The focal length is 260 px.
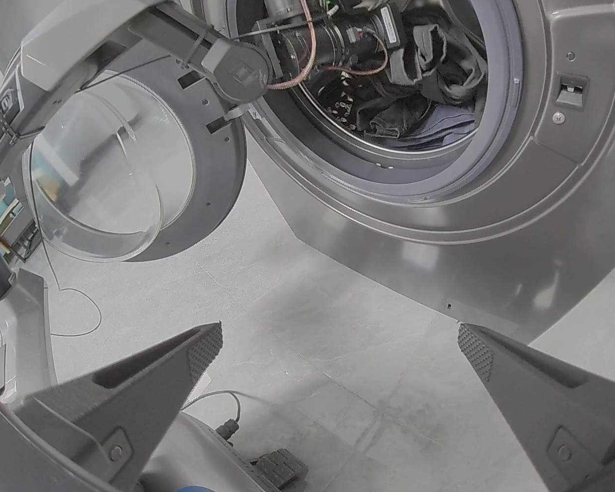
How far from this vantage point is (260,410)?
0.510 meters

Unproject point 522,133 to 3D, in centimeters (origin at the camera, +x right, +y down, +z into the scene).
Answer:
(15.4, -7.5, 13.4)

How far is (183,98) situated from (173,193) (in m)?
0.164

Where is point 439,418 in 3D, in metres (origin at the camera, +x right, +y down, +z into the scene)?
(0.221, 0.315, 0.384)

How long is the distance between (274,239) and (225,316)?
0.262m

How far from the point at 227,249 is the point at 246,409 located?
0.481 meters

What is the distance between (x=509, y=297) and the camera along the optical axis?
11.33 inches

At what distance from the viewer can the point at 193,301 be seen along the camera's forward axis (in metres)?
0.755

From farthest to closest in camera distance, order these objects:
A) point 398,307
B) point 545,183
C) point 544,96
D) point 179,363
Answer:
point 398,307, point 545,183, point 544,96, point 179,363

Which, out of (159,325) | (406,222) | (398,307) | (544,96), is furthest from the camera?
(159,325)

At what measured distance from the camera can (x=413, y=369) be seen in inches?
17.76

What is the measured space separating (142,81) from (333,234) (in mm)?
423

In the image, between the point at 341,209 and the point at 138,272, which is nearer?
the point at 341,209

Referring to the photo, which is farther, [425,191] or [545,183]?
[425,191]

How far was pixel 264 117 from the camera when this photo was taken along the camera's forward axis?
35.2cm

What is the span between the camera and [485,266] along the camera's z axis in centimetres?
27.6

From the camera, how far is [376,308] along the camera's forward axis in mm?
548

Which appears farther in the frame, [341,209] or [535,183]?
[341,209]

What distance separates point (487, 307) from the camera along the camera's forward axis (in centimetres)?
34.5

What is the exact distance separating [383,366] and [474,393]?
178 mm

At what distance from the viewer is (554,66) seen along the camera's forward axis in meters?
0.085

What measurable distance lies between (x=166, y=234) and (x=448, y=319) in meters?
0.570

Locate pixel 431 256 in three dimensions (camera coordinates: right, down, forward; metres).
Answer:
(0.176, 0.019, 0.342)
